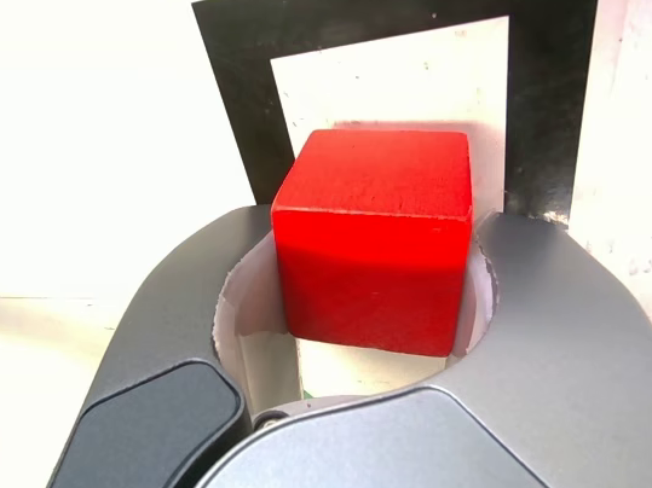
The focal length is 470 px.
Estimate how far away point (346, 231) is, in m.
0.097
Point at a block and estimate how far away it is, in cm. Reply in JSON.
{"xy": [378, 228], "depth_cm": 9.5}
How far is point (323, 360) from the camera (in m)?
0.210
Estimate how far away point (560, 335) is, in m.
0.069
